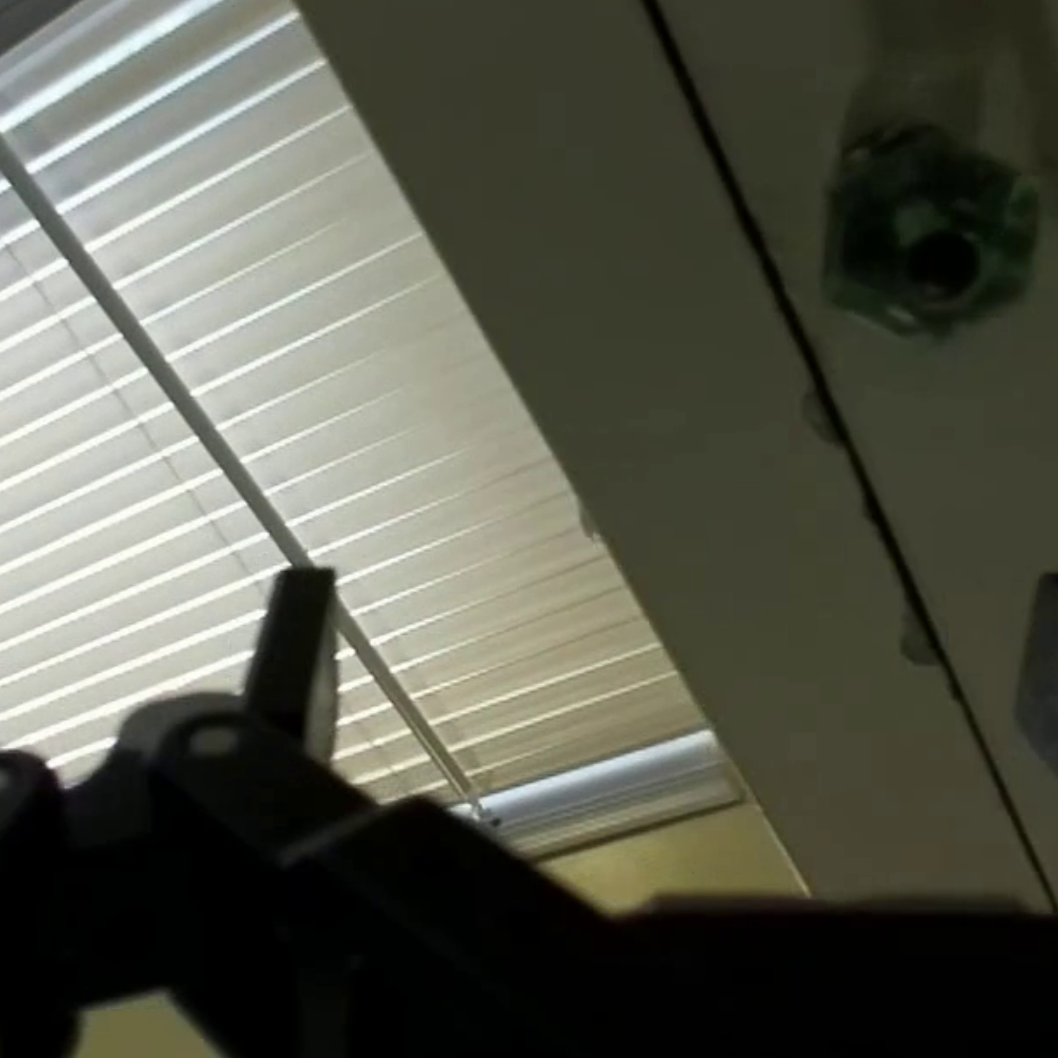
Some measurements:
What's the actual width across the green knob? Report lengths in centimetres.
2.6 centimetres
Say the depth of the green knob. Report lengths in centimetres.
16.9 centimetres
